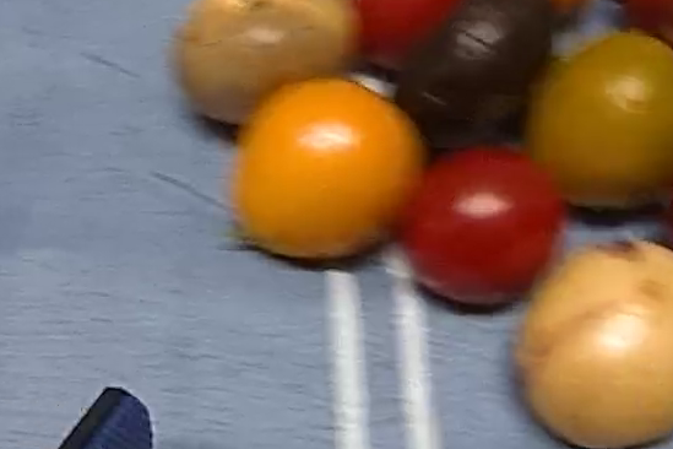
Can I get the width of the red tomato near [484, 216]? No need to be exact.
Approx. 3 centimeters
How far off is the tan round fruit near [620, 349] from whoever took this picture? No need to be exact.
Approx. 13 centimeters
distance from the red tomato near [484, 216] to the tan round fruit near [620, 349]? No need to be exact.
Approx. 4 centimeters
